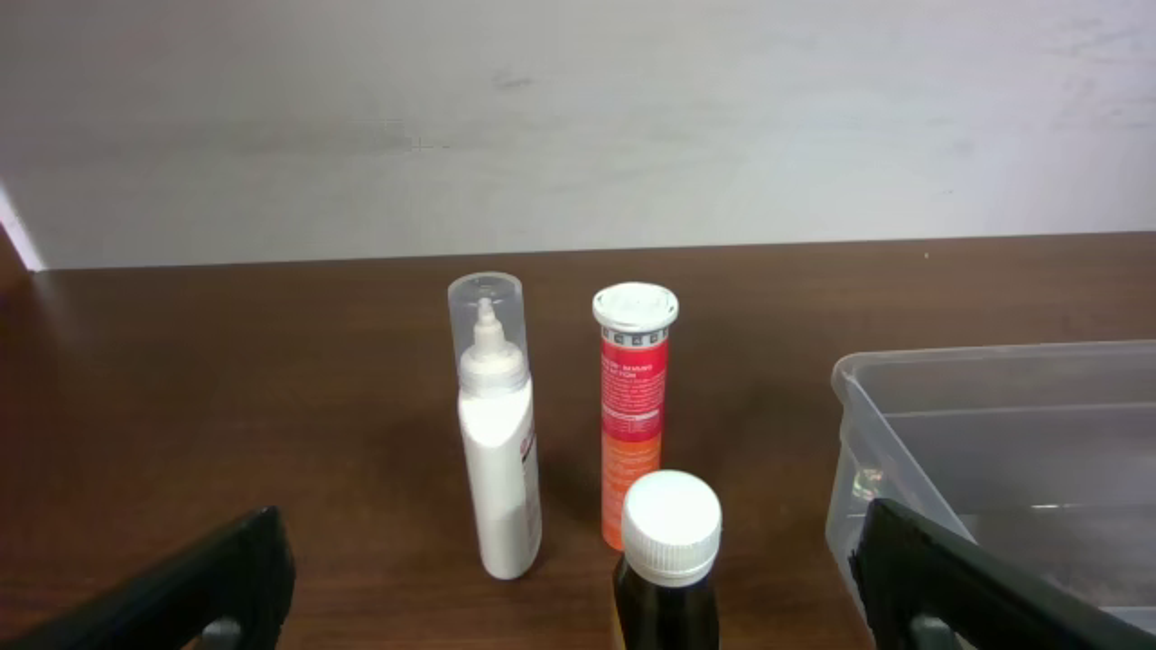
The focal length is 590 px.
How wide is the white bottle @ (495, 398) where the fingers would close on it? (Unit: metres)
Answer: 0.028 m
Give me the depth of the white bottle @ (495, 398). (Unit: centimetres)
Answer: 24.3 cm
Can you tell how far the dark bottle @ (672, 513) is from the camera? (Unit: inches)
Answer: 6.9 in
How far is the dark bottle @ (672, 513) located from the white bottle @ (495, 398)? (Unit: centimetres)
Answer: 9.6 cm
